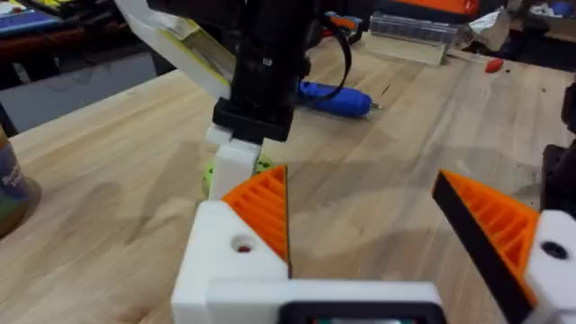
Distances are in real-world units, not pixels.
The straight-line distance between point [275, 280] and point [524, 136] is 22.9 inches.
The distance from the camera to point [399, 209] is 15.8 inches.
The camera's distance to point [29, 256] comes out to 13.3 inches.
In camera coordinates, point [461, 106] has a depth of 24.1 inches.
